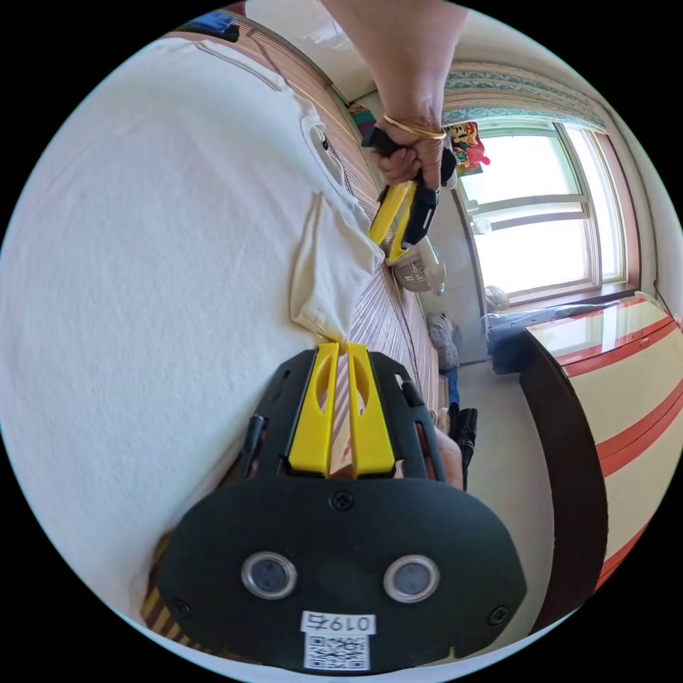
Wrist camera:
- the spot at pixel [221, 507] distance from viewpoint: 0.038 m
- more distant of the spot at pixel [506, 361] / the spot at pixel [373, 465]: The spot at pixel [506, 361]
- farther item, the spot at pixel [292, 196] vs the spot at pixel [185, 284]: The spot at pixel [292, 196]
